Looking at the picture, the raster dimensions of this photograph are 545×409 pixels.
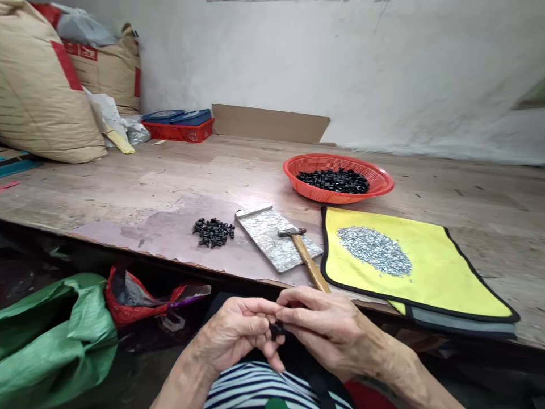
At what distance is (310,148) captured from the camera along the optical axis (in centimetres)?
94.7

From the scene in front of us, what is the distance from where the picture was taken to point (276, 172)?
701 mm

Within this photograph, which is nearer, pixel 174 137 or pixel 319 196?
pixel 319 196

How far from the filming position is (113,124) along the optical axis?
696 mm

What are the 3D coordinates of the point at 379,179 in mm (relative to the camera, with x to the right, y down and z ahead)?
(313, -101, 593)

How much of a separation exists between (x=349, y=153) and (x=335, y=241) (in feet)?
2.32

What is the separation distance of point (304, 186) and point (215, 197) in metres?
0.26

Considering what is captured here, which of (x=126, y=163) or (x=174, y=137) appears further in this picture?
(x=174, y=137)

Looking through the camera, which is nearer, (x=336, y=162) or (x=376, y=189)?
(x=376, y=189)

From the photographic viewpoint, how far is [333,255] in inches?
16.03

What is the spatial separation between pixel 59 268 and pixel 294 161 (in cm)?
151.4

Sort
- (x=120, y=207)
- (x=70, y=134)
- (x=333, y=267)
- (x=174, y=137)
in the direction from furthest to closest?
(x=174, y=137), (x=70, y=134), (x=120, y=207), (x=333, y=267)

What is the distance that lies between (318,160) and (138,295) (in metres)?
0.81

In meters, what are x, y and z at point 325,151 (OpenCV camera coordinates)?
(0.259, -0.353, 0.945)

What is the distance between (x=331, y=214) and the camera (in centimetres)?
51.2

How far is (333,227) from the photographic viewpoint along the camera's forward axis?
0.47 m

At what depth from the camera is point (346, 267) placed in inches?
15.23

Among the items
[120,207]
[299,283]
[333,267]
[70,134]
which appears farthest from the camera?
[70,134]

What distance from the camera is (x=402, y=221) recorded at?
0.53m

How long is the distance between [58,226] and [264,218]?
522 millimetres

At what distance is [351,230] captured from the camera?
0.47 metres

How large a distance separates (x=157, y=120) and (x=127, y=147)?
0.774ft

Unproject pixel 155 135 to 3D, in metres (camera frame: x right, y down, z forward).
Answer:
(-0.638, -0.499, 0.885)
